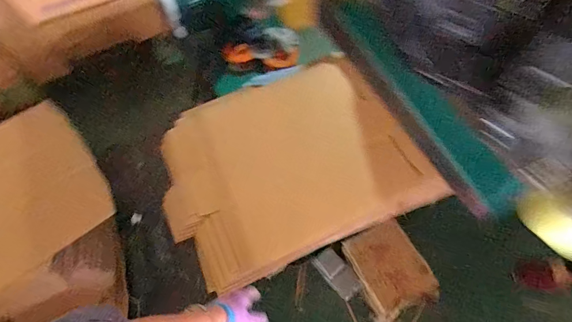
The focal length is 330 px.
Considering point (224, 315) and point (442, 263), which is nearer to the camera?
point (224, 315)

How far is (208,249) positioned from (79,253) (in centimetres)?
36.1

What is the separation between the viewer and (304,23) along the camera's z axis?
402 mm

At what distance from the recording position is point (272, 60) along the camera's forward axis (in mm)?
1623

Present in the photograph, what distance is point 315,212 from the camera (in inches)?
34.29

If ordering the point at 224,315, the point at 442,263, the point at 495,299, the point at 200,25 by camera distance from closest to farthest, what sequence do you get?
1. the point at 224,315
2. the point at 495,299
3. the point at 442,263
4. the point at 200,25

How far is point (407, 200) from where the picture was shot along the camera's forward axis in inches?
34.58

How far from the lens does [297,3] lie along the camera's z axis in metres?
0.382

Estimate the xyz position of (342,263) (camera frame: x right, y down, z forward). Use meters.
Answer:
(0.210, 0.379, 1.203)

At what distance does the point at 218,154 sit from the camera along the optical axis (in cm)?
90.9

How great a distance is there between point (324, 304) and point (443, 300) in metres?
0.411

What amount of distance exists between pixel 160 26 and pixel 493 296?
1756mm

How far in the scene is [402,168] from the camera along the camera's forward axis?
2.834ft

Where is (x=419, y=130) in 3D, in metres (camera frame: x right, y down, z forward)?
(0.140, -0.032, 0.341)

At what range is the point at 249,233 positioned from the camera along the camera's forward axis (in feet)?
2.762

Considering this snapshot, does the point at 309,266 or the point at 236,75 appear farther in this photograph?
the point at 236,75

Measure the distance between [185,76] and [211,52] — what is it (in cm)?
19.7

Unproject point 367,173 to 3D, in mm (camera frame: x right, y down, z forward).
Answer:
(221, 34, 889)

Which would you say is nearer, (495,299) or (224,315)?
(224,315)

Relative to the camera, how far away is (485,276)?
41.89 inches

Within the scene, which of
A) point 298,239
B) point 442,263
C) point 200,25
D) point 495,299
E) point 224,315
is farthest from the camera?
point 200,25

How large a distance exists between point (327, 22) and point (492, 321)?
110.8 cm

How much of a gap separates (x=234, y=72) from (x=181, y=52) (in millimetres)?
287
